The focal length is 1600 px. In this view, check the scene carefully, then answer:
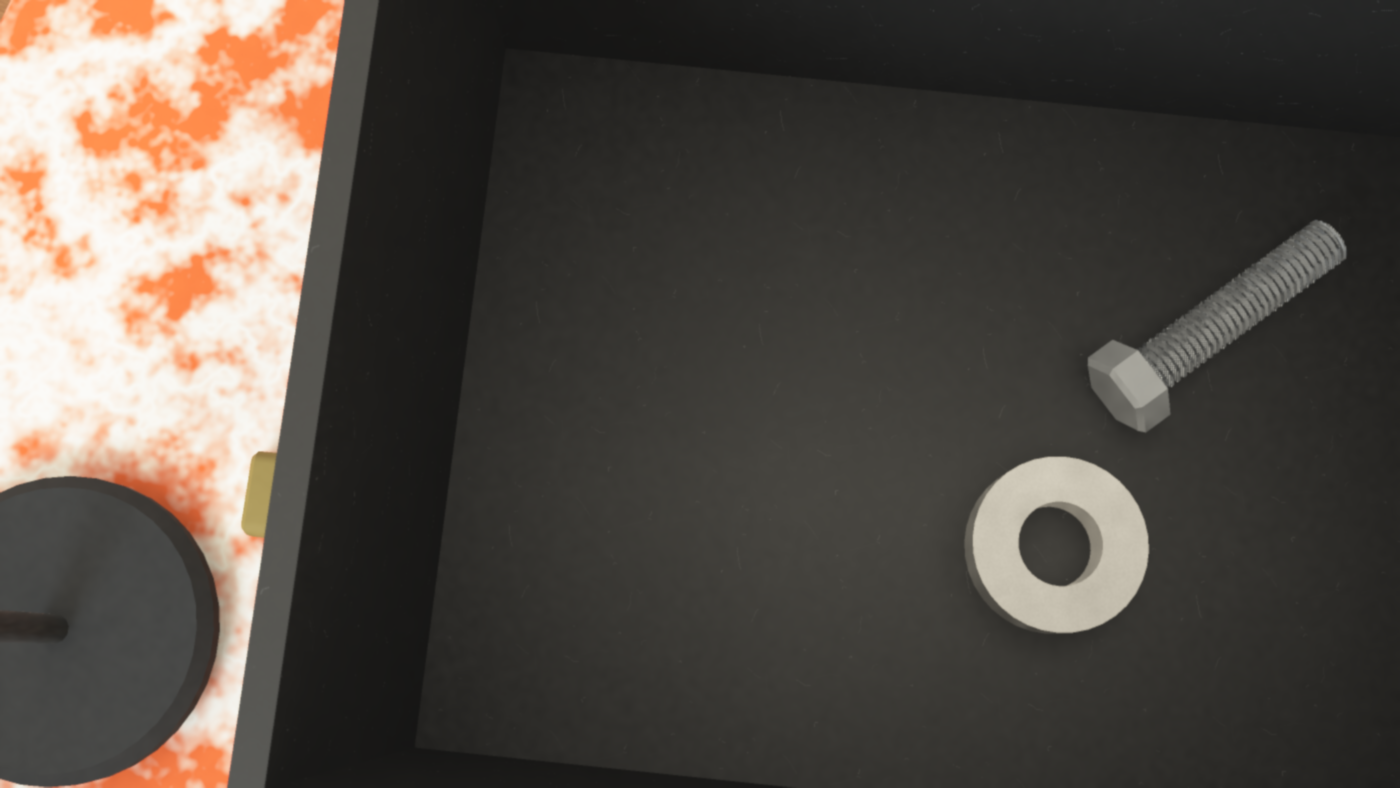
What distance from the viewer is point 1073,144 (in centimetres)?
65.1

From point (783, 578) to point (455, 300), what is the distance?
0.165 meters

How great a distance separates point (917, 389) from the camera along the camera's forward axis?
0.633 metres

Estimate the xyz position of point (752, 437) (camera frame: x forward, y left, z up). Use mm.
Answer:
(630, -21, -17)

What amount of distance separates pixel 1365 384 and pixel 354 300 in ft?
1.342

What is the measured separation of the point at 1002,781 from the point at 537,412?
0.748 ft

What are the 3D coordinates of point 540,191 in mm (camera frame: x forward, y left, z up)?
(646, 64, 82)

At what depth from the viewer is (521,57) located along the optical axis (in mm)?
656

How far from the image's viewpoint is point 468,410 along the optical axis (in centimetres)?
63.1

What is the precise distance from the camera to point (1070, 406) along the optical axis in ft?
2.075

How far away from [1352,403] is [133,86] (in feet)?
1.665

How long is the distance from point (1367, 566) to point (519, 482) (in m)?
0.331

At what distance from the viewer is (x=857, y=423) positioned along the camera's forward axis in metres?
0.631

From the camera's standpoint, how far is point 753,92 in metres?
0.654

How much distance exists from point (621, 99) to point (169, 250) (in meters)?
0.192

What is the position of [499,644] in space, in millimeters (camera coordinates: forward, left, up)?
(616, 77, -96)

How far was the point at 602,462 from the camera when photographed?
0.628 meters

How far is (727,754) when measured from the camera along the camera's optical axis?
60.9cm
